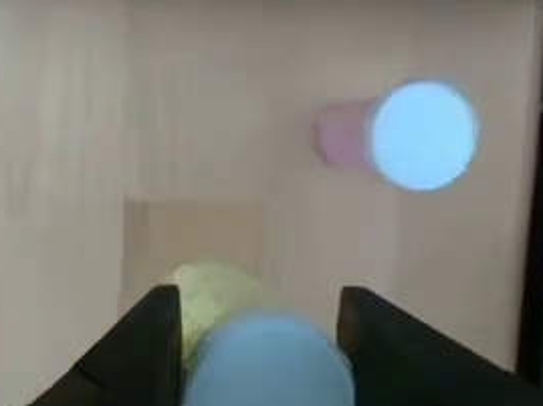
To grasp the white cap seen at 424,114, the gripper must open about 2.7 cm.
The range from the camera to the white cap seen at 424,114 is 15.7 cm.
